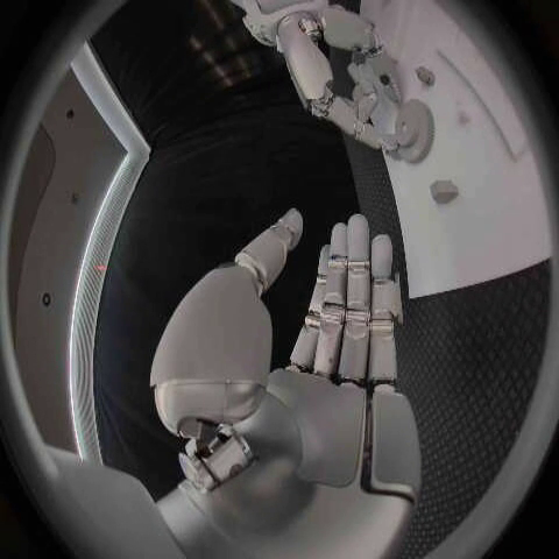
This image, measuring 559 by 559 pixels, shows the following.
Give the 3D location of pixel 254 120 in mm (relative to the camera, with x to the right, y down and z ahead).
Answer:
(-226, -1037, 1027)

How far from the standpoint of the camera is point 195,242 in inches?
29.82

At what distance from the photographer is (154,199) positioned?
935 millimetres

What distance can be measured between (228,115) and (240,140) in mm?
426

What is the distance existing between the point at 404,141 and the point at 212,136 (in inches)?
56.81

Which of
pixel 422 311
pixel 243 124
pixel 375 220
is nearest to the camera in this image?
pixel 422 311

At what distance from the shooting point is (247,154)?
0.913 meters

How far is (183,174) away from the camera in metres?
0.962

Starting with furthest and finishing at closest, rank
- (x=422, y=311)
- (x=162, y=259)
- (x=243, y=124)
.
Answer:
1. (x=243, y=124)
2. (x=162, y=259)
3. (x=422, y=311)

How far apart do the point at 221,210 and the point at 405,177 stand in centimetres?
84.0

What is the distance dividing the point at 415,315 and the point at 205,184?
1.117 meters

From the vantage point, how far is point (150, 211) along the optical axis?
35.46 inches

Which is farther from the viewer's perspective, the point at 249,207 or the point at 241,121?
the point at 241,121

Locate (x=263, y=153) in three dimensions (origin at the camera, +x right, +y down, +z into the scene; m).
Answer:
(-0.119, -0.653, 0.891)

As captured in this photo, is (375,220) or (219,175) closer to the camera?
(375,220)

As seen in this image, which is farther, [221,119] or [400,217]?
[221,119]

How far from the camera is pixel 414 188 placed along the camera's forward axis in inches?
5.46

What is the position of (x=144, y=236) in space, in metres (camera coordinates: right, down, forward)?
(-0.939, -0.237, 0.828)

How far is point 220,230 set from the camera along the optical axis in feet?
2.508

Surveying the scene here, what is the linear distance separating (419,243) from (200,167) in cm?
126.4

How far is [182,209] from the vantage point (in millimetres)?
848

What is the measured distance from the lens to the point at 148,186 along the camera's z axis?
1003mm
